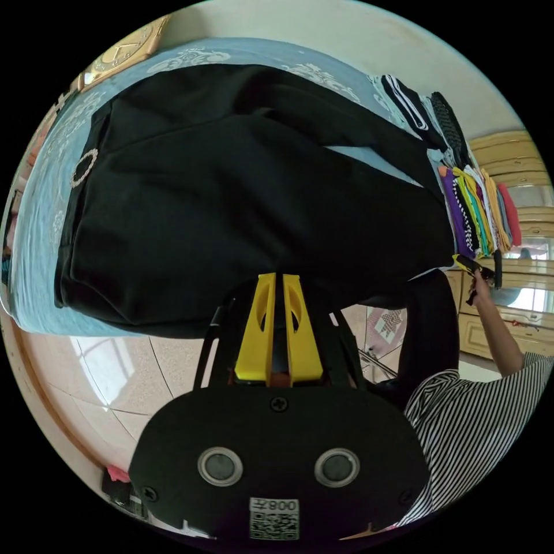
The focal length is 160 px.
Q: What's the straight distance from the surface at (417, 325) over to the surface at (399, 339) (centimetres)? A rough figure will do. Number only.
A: 129
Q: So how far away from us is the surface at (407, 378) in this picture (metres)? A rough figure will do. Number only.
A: 0.37
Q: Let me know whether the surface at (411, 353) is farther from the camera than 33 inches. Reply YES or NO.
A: NO
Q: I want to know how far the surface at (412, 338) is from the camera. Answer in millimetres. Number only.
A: 460
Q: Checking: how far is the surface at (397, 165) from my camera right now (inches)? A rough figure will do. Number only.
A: 14
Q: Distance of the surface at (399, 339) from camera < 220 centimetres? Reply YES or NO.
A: YES
